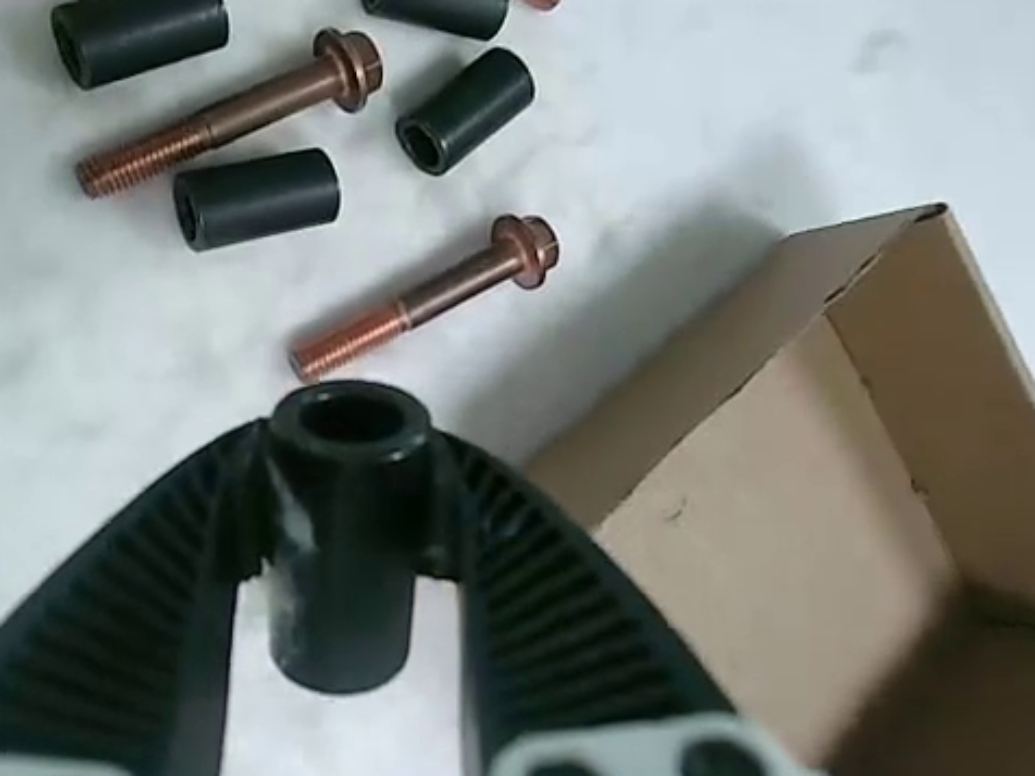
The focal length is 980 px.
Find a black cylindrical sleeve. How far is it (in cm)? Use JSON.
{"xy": [346, 557], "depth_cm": 12.0}
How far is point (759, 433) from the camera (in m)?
0.294
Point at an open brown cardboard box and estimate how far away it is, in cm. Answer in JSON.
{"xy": [781, 483], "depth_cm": 29.5}
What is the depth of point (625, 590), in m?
0.104
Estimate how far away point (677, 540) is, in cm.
27.7
